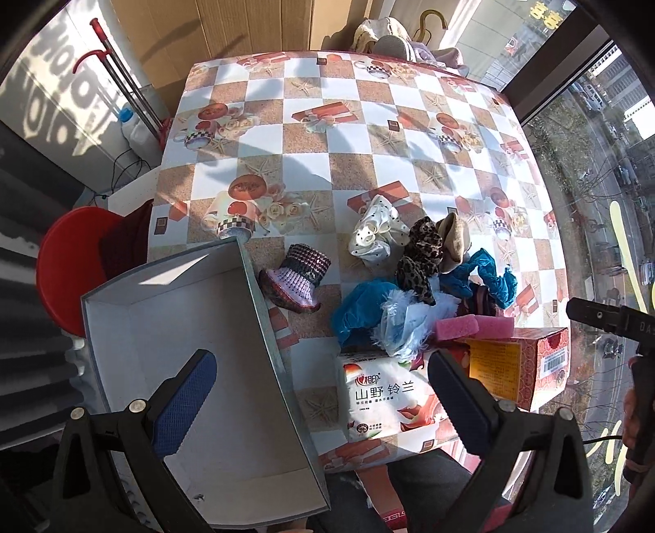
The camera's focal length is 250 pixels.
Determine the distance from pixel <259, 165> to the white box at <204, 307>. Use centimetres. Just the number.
20.8
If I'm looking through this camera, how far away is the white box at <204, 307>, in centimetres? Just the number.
28.8
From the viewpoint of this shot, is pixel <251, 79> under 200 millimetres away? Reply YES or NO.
NO
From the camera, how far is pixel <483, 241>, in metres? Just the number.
0.337
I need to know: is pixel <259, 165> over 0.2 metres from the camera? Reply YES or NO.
YES
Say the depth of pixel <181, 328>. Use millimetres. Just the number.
280
